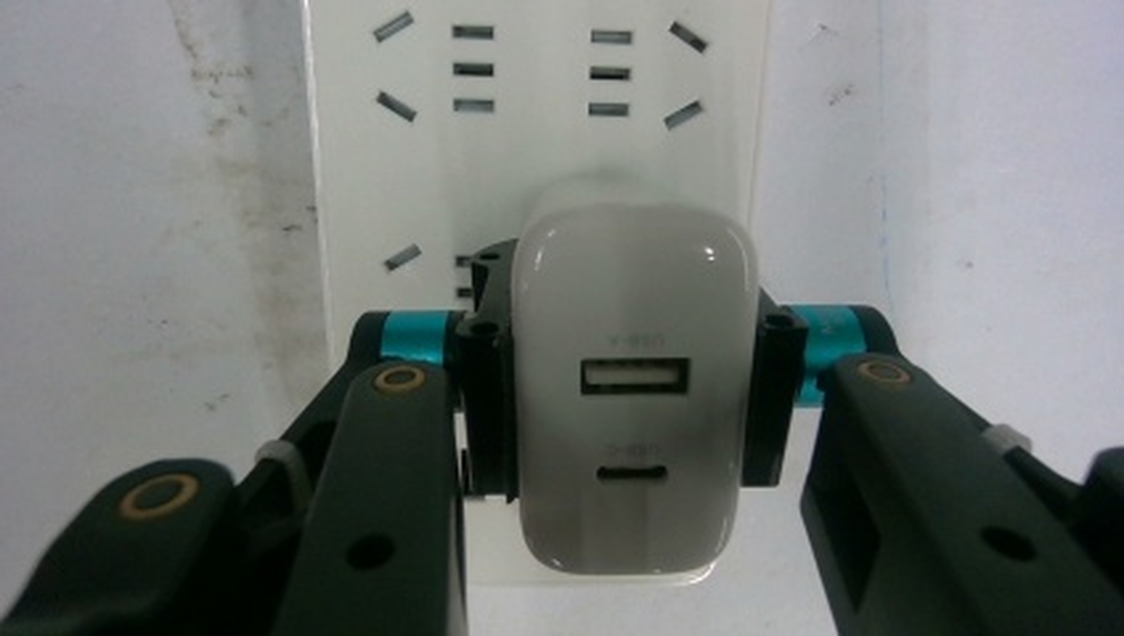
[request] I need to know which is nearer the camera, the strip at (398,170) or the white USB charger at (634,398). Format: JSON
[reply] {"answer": "white USB charger"}
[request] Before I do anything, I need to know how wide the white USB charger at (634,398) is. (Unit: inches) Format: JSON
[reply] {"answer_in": 1.3}
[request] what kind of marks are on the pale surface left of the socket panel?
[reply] dark smudges and scuffs
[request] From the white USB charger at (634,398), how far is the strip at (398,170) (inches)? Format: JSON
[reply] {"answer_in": 2.4}
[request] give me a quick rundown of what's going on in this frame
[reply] A two-jaw black gripper with teal bands at its joints is around a white USB charger. The charger sits over a white panel with rows of plug sockets. Behind that is a pale, slightly dirty surface.
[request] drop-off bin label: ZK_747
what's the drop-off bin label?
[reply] ZK_747
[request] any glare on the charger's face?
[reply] Yes, there are small bright reflections near its top corners.
